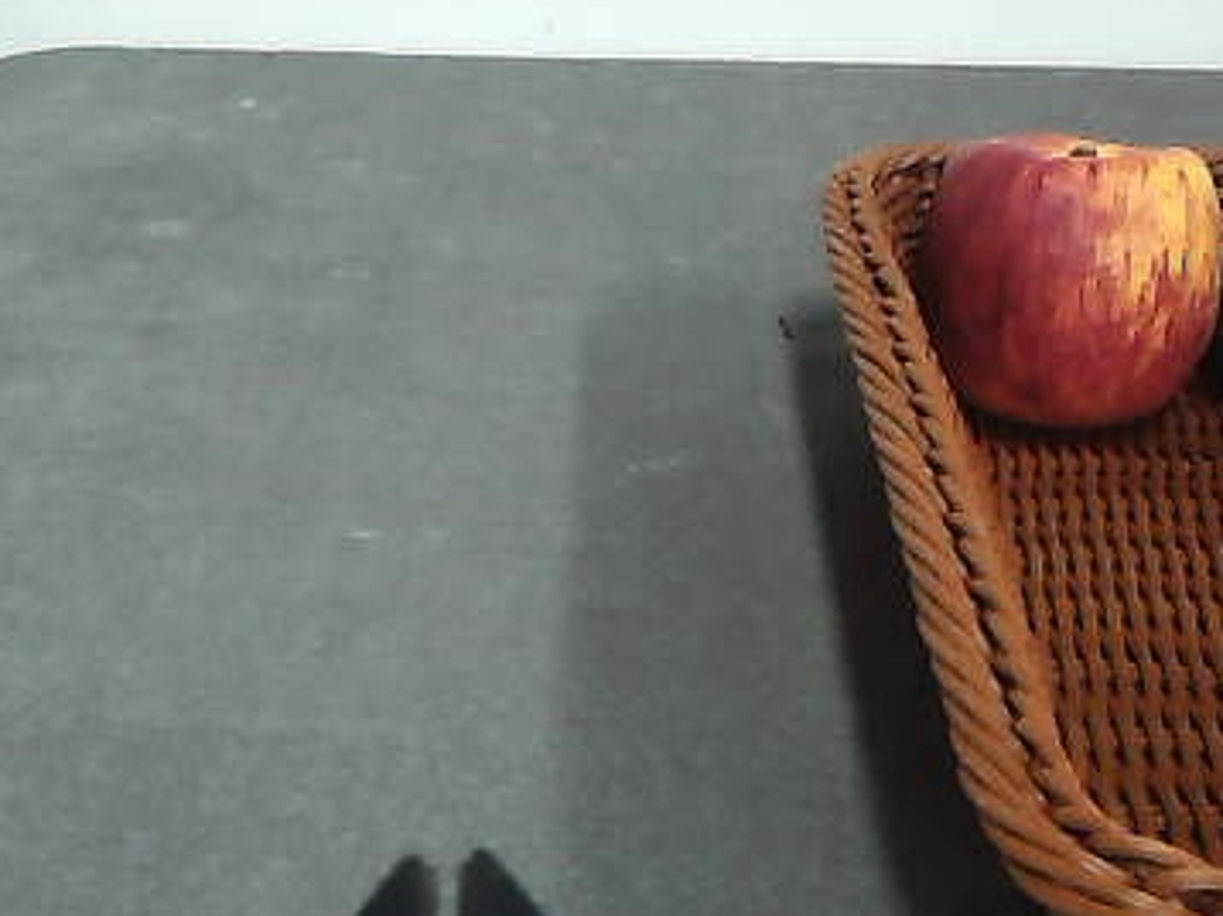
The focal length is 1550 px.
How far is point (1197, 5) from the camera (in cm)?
67.8
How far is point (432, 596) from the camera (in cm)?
35.3
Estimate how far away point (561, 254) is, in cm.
51.8
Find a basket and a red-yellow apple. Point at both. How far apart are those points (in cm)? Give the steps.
Basket: pixel (1132, 593), depth: about 33.4 cm
Red-yellow apple: pixel (1074, 251), depth: about 35.5 cm
Gap across the image: about 7.7 cm
Depth gap = 35.5 - 33.4 = 2.1 cm
Distance = sqrt(gap across the image^2 + depth gap^2) = sqrt(7.7^2 + 2.1^2) = 8.0 cm
